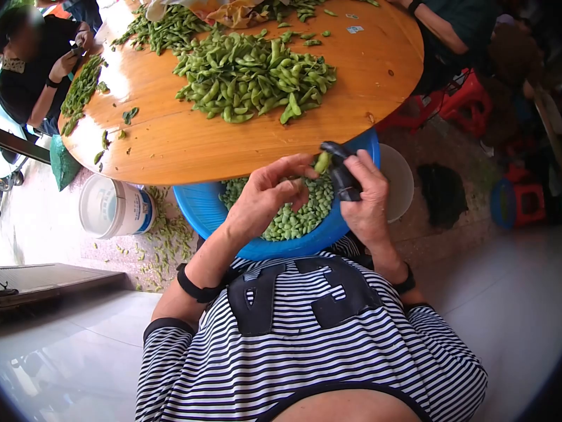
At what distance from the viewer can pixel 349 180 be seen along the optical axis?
26.3 centimetres

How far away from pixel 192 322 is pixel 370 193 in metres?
0.320

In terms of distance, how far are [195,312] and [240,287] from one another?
10.8 cm

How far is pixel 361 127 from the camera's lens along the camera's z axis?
1.085 ft

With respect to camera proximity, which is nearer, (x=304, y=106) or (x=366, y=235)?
(x=366, y=235)

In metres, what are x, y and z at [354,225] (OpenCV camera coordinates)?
(0.093, 0.019, 0.260)

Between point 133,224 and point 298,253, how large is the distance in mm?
850

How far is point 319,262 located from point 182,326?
0.231 metres

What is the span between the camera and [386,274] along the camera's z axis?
0.942ft

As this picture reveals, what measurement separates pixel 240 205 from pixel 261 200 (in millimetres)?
28

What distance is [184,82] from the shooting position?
1.108ft

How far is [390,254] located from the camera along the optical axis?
0.273 metres

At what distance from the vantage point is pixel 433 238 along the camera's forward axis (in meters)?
1.055

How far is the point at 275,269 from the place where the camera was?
299mm

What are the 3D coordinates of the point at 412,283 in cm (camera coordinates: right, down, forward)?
(22.1, 12.3, 29.8)

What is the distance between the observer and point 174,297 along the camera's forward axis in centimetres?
28.9

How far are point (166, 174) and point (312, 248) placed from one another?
10.89 inches

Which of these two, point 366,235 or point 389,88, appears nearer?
point 366,235

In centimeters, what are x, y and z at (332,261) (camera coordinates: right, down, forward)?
(7.5, 7.4, 30.3)

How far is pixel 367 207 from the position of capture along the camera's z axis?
0.248m
